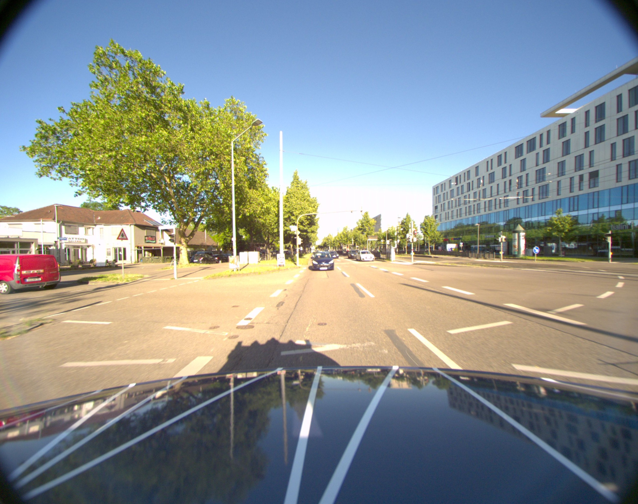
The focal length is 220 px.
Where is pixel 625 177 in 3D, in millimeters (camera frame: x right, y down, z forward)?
(44801, -11353, 32858)

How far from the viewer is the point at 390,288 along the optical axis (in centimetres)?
926

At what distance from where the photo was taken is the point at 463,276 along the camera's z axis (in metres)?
12.3

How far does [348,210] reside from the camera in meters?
23.5

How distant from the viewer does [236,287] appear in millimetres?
10835

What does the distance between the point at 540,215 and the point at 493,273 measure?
48.1 metres

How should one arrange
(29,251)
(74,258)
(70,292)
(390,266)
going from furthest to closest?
(74,258) > (29,251) > (390,266) > (70,292)

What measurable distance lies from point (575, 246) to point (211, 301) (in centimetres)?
5797

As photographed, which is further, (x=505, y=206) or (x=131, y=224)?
(x=505, y=206)

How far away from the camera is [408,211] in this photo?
50522 millimetres

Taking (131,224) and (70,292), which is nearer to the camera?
(70,292)

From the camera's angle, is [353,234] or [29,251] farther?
[353,234]

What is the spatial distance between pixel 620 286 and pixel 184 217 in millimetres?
32256

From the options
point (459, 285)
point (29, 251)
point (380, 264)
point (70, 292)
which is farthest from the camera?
point (29, 251)

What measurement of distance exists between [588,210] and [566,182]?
6581mm

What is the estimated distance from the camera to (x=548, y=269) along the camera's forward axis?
14.6 meters

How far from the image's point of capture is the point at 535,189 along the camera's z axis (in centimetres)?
4675

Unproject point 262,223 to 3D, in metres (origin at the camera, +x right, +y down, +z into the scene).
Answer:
(-7.33, -3.95, 28.37)

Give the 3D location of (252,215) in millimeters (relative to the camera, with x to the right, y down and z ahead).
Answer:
(-7845, -4528, 26112)

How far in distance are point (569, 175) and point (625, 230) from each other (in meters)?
12.7

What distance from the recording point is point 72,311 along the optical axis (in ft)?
23.2

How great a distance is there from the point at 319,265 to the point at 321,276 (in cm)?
275

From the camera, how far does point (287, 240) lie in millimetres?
38032
